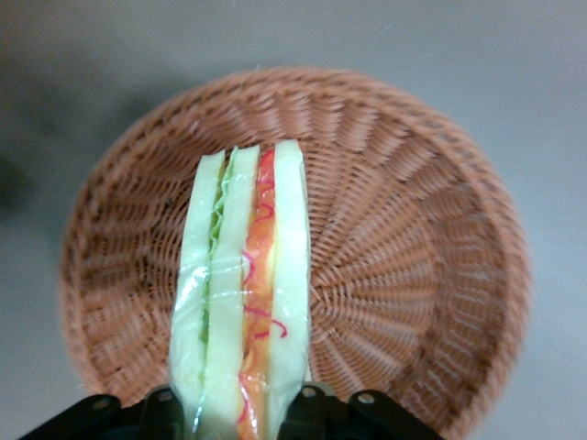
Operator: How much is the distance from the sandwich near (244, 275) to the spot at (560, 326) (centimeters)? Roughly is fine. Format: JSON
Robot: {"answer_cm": 29}
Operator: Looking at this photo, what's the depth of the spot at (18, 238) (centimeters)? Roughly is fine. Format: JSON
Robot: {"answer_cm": 27}
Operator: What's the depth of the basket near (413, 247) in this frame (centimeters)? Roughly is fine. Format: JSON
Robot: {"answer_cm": 26}
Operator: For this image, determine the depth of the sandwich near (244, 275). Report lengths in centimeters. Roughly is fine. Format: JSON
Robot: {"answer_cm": 13}
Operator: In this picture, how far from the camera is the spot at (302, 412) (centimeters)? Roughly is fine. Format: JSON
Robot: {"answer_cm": 10}
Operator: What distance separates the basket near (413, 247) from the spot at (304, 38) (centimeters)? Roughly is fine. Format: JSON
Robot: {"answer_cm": 16}
